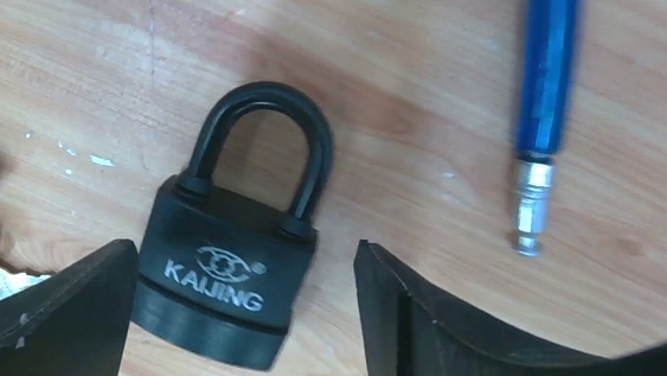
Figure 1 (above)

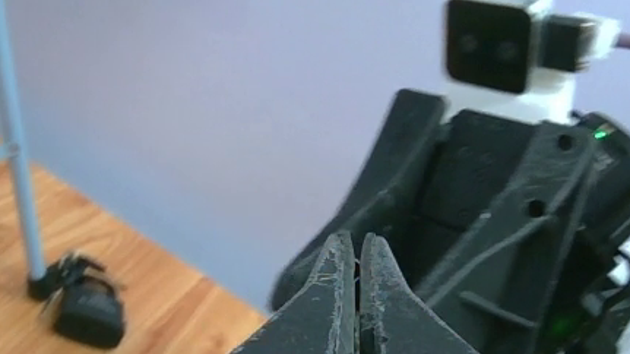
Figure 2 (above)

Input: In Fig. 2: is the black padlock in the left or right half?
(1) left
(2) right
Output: 1
